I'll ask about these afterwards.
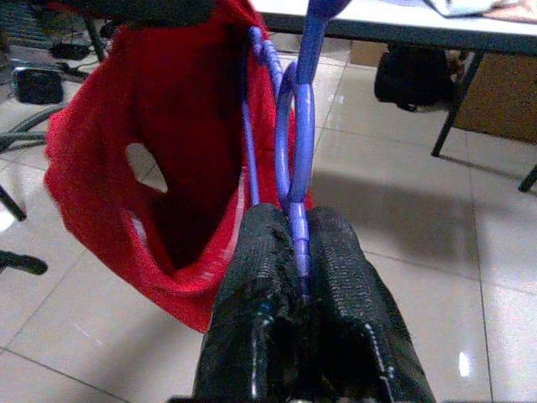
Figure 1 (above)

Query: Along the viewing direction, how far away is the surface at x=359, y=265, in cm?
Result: The surface at x=359, y=265 sits about 6.7 cm away.
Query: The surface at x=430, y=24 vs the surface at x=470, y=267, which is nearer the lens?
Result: The surface at x=430, y=24 is closer.
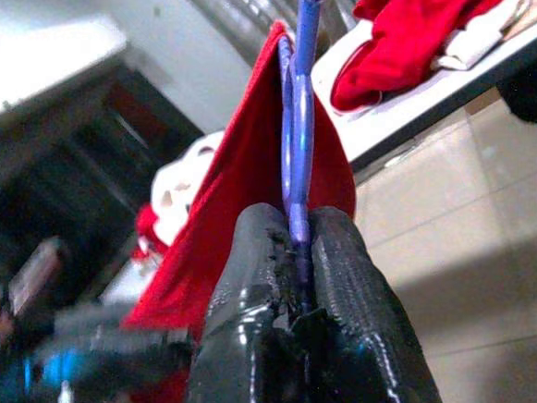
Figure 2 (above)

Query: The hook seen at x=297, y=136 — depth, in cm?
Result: 9.0 cm or so.
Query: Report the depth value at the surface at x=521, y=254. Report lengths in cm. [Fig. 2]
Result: Somewhere near 105.3 cm.
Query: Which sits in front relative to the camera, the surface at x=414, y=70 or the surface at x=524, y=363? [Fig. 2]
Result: The surface at x=414, y=70 sits closer.
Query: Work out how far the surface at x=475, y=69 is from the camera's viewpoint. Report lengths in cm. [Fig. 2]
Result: About 34.5 cm from the camera.
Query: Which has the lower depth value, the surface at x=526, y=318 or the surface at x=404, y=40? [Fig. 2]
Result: The surface at x=404, y=40 is closer.
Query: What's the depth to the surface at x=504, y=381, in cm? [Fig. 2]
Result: The surface at x=504, y=381 sits about 86.7 cm away.
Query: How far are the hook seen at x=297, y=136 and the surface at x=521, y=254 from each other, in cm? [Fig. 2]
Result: That's roughly 120.0 cm.
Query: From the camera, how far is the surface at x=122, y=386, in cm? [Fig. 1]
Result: Around 79.6 cm.
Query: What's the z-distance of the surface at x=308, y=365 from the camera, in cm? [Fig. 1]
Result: Somewhere near 6.2 cm.
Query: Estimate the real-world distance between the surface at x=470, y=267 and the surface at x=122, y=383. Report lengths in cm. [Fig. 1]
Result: 95.9 cm
